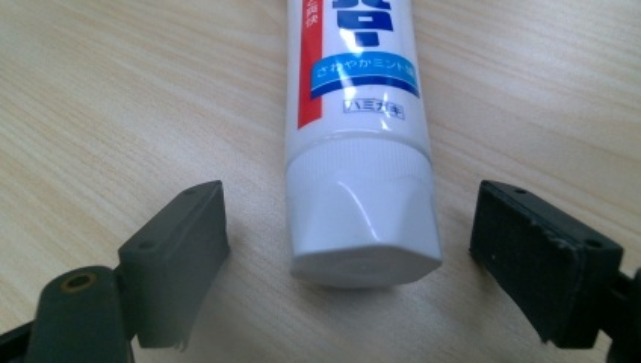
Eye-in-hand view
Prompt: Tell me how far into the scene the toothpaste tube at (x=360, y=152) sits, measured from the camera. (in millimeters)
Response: It's 81mm away.

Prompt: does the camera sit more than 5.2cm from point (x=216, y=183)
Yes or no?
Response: Yes.

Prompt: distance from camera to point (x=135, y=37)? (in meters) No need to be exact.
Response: Maybe 0.15m.

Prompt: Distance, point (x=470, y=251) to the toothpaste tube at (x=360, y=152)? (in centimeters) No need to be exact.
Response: Straight line: 5cm.

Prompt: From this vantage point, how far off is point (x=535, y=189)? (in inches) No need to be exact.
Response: 5in or so.

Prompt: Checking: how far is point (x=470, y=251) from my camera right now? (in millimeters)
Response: Point (x=470, y=251) sits about 105mm away.

